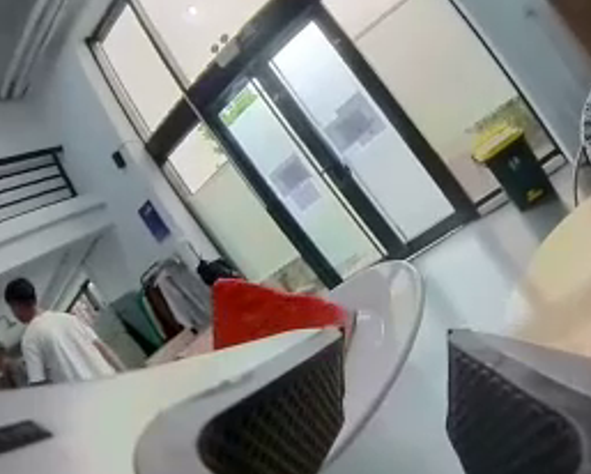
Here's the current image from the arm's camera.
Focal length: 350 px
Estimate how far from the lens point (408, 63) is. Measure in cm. About 246.3 cm from the camera.
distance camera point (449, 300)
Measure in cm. 215.5 cm from the camera.
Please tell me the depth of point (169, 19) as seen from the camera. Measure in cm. It's about 332.0 cm away.
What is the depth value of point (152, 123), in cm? Estimated at 393.9 cm.
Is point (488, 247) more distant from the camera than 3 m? no
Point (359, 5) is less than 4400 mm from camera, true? yes
